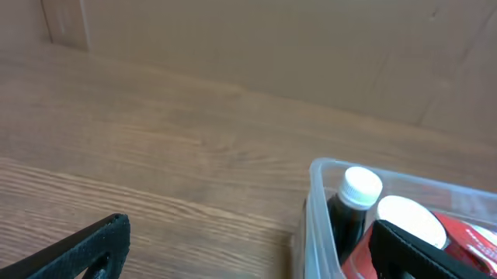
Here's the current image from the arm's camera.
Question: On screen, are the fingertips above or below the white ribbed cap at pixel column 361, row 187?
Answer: In the picture, the fingertips are below the white ribbed cap at pixel column 361, row 187.

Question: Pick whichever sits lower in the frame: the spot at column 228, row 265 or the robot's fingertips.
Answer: In the frame, the spot at column 228, row 265 appears lower than the robot's fingertips.

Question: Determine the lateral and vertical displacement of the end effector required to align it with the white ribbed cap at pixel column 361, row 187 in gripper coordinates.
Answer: The gripper should go 3.4 inches right and 1.7 inches down.

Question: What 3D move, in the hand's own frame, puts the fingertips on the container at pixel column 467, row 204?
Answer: The fingertips will meet the container at pixel column 467, row 204 after a gripper-frame move of 8.6 inches right, 3.7 inches down and 4.9 inches forward.

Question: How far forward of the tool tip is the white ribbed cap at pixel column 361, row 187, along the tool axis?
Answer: About 3.3 inches, forward only.

